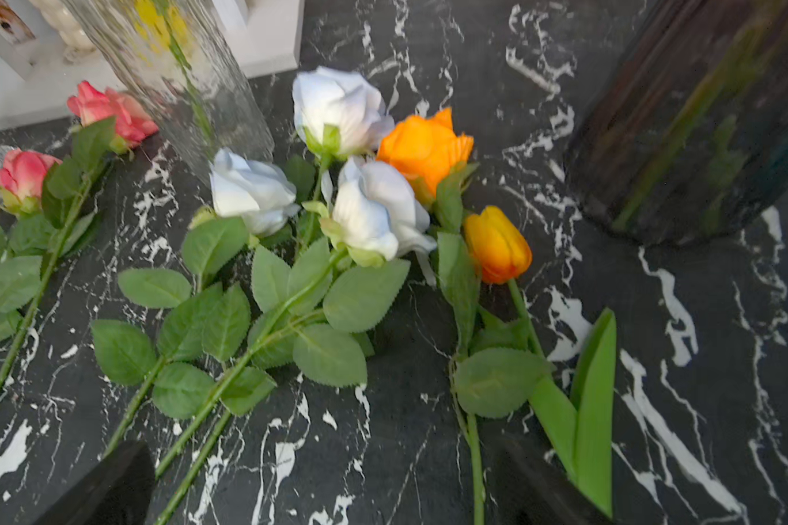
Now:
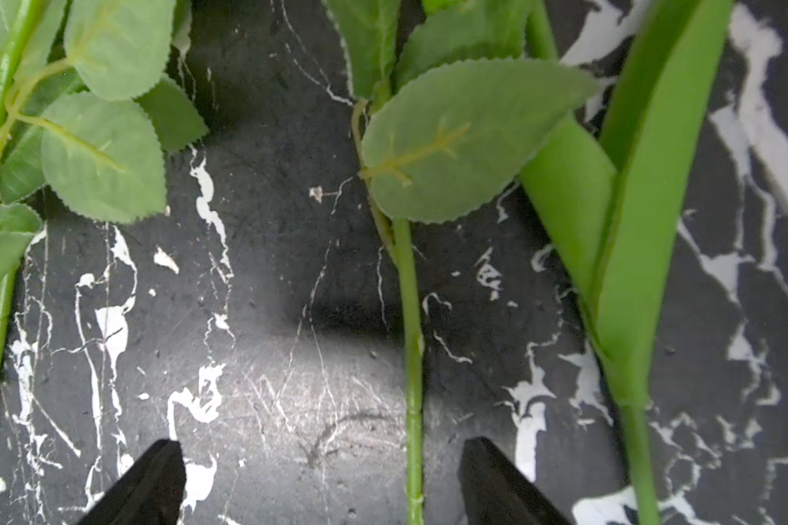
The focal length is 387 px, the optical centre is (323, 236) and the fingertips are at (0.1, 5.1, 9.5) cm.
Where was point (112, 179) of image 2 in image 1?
[332, 365]
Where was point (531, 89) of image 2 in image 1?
[531, 365]
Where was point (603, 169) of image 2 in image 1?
[571, 409]
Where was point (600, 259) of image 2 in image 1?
[575, 454]
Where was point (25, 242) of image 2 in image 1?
[271, 386]
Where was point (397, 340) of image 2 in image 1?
[467, 497]
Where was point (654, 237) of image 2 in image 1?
[600, 447]
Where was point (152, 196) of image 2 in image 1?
[356, 376]
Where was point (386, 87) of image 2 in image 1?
[466, 352]
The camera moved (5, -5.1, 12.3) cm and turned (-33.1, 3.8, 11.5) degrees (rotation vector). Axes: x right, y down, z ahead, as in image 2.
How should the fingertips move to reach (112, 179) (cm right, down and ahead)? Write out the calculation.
In image 1: (332, 365)
Lens distortion: small
Corrected for the turn = (332, 365) rotated by (33.1, -3.8, -11.5) degrees = (308, 134)
Disparity in x = 308 - 112 = 196 px
Pixels from centre = 308 - 323 = -15 px
Depth = (focal length · move right - pixels from centre · move ahead) / disparity = (387 · 5 - (-15) · 12.3) / 196 = (1935 - (-184.5)) / 196 = 2119.5 / 196 = 10.8 cm
Right of the camera = (x - centre x) · depth / focal length = (112 - 323) · 10.8 / 387 = -5.9 cm
Down from the camera = (y - centre y) · depth / focal length = (179 - 236) · 10.8 / 387 = -1.6 cm
From the fingertips = (right, down, depth) - fingertips = (-5.9, -1.6, 10.8) - (0.1, 5.1, 9.5) = (-6.0, -6.7, 1.3) cm
Between the fingers? no
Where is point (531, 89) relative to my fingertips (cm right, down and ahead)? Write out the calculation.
In image 1: (531, 365)
Lens distortion: small, but non-square pixels can throw off triangulation
Depth ≈ 7.6 cm
Right of the camera ≈ 4.1 cm
Down from the camera ≈ -2.7 cm
From the fingertips = (right, down, depth) - fingertips = (4.1, -2.7, 7.6) - (0.1, 5.1, 9.5) = (4.0, -7.8, -1.9) cm
Between the fingers? no
